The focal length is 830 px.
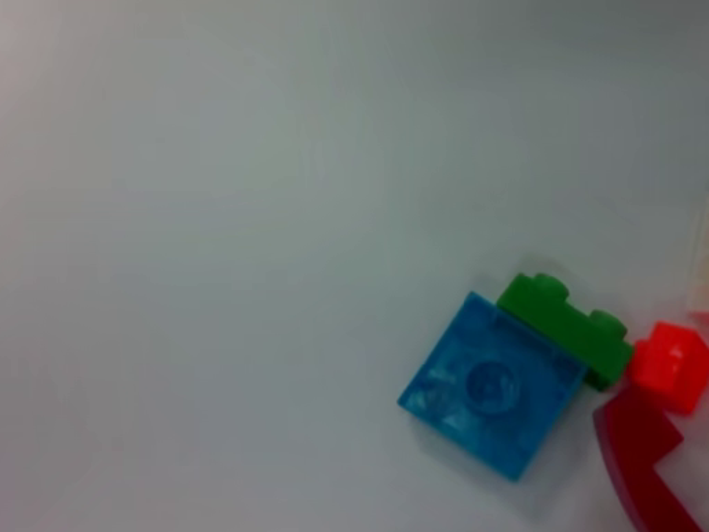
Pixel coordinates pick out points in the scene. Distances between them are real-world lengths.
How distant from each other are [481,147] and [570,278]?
0.041m

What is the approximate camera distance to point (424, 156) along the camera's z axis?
21.6 centimetres

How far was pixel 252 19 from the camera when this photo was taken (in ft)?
0.758

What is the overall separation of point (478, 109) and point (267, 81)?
0.057 meters

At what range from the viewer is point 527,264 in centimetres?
20.6

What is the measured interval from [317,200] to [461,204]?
37 millimetres

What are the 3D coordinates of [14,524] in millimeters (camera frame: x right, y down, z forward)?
(-79, 60, 200)

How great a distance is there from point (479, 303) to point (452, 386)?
0.80 inches

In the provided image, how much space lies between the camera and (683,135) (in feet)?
0.695

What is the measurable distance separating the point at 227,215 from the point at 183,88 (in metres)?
0.039

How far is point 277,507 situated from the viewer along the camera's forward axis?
0.196 m

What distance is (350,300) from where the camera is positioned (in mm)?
208

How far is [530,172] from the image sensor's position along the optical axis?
0.213 m

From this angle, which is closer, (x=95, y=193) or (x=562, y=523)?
(x=562, y=523)

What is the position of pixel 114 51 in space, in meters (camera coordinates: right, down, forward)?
(-0.065, -0.059, 0.232)

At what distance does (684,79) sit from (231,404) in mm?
143

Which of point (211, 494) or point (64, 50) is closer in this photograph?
point (211, 494)

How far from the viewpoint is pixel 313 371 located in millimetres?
204

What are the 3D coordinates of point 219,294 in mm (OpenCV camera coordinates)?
(-34, 7, 211)

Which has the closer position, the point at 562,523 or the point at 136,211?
the point at 562,523

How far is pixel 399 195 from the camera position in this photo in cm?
21.4
